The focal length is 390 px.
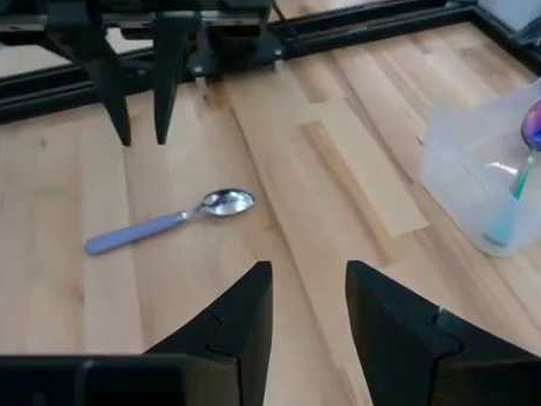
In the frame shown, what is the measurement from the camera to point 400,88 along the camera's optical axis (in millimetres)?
487

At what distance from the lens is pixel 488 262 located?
334 millimetres

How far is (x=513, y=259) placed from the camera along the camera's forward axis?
335 millimetres

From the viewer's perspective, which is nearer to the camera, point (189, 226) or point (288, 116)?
point (189, 226)

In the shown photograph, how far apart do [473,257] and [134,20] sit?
32.7 cm

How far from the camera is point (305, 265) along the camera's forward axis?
0.342m

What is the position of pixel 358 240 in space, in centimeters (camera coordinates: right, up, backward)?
(8.2, -3.5, -35.4)

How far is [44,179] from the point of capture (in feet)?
1.377

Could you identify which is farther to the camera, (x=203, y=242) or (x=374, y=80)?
(x=374, y=80)

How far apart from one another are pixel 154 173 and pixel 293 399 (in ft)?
0.867

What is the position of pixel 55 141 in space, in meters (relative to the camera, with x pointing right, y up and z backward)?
(-0.252, 0.072, -0.456)

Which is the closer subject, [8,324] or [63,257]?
[8,324]

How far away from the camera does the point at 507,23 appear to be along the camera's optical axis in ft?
1.739

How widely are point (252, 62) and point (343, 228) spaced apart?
26.6 cm

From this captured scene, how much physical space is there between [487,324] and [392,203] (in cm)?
13.5

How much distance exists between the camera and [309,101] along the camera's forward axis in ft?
1.570

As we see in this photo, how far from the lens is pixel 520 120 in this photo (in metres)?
0.425

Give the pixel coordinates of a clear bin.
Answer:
(519, 171)
